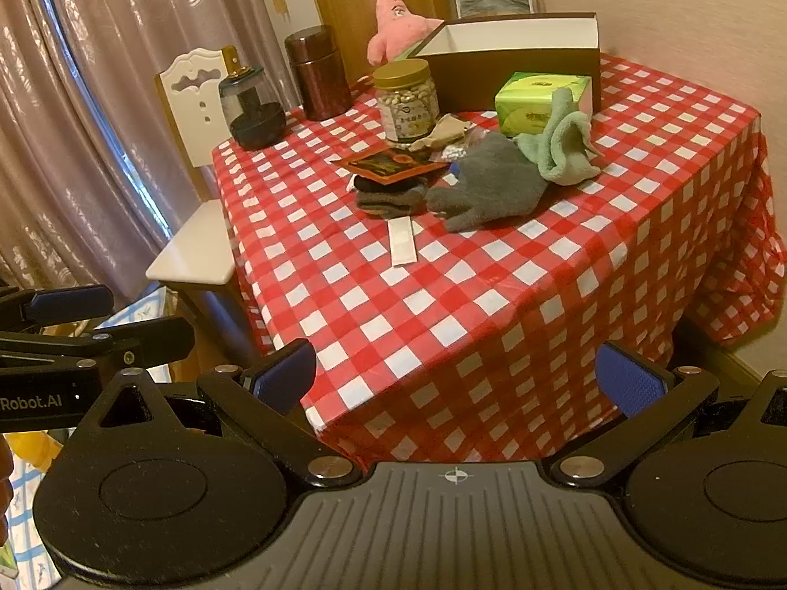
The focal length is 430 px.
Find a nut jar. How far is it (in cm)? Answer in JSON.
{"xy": [406, 96], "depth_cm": 64.4}
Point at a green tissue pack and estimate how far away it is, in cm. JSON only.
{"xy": [525, 98], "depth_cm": 60.9}
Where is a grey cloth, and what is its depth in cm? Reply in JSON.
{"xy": [499, 184], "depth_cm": 53.4}
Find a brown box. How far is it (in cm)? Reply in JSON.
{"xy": [471, 57], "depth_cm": 69.2}
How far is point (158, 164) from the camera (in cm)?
152.1
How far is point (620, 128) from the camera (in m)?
0.65
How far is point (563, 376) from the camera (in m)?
0.56
